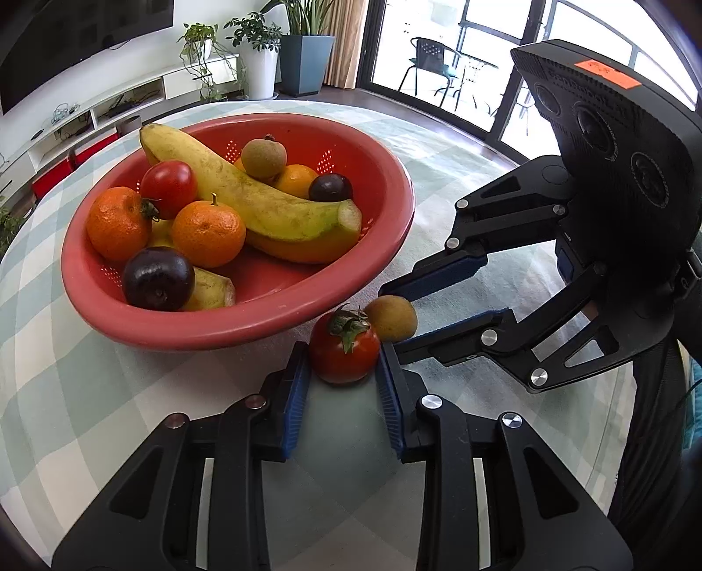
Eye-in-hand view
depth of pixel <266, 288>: 5.9 inches
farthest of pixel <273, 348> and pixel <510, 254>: Pixel <510, 254>
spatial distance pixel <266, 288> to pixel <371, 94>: 102.2 inches
